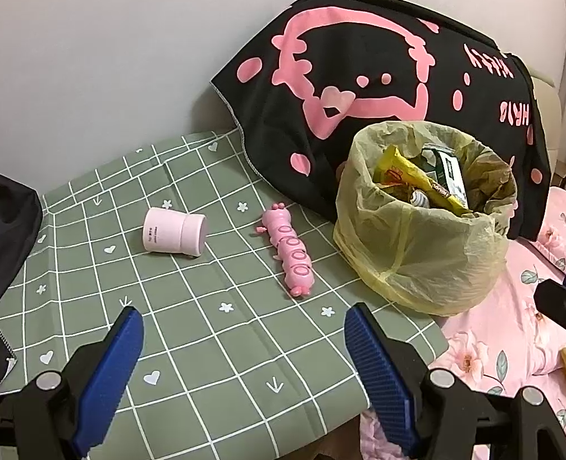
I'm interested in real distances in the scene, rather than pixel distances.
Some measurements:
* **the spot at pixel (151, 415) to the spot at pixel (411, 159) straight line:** 436 millimetres
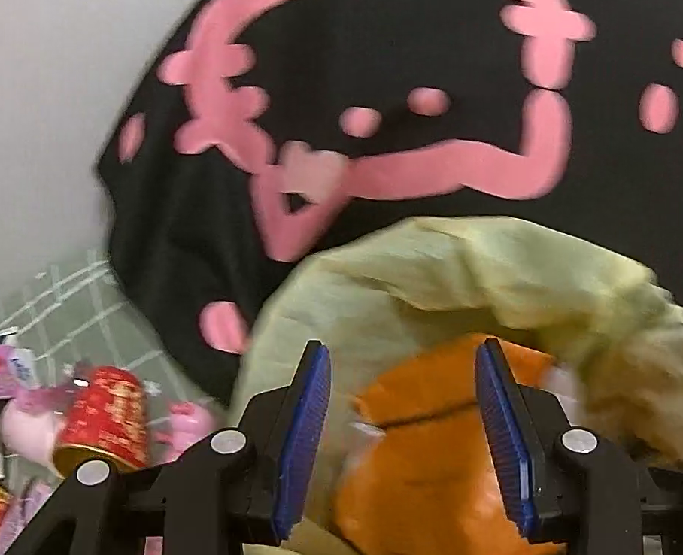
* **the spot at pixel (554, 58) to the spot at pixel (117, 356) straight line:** 414 millimetres
